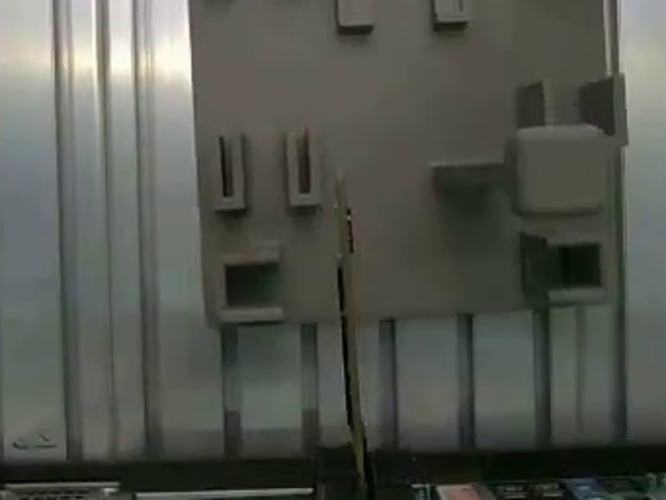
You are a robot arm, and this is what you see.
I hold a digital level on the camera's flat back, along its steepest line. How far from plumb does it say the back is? 86 degrees
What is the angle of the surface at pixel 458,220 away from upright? 89 degrees
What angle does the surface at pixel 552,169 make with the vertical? 82 degrees
